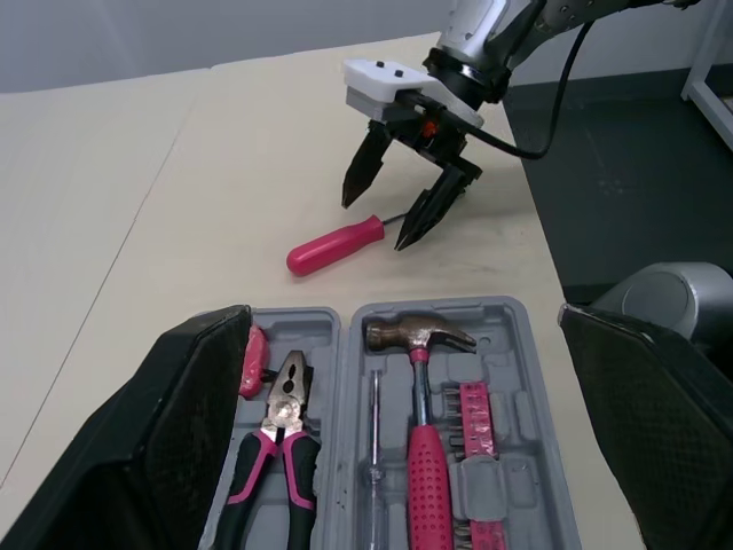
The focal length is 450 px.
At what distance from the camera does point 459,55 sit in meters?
0.31

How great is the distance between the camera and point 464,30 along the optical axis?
1.010 ft

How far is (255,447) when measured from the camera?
0.27 m

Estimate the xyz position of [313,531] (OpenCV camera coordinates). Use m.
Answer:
(-0.029, 0.136, 0.239)

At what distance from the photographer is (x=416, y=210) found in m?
0.35

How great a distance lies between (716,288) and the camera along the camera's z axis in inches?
14.25

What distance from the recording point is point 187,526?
6.6cm

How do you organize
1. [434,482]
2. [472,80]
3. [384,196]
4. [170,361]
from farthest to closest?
[384,196] > [472,80] > [434,482] > [170,361]

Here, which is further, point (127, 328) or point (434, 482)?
point (127, 328)

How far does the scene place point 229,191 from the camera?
0.46 m

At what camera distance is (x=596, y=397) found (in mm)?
88

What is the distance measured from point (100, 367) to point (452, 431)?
26.9cm

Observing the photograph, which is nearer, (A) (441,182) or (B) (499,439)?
(B) (499,439)

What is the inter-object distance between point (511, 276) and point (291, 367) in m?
0.18

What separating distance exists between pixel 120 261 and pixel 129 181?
0.13 meters

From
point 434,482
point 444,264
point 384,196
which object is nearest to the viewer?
point 434,482

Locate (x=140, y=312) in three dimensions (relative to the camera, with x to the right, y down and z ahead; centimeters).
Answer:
(-19.1, 3.0, 37.6)

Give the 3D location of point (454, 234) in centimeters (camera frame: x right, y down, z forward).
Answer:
(7.3, -3.5, 38.4)

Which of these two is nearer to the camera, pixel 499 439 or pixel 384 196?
pixel 499 439

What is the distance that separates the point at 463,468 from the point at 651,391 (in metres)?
0.20

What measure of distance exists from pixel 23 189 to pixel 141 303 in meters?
0.28

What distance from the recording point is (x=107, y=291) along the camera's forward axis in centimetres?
39.7

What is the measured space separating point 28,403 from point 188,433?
35.8 cm
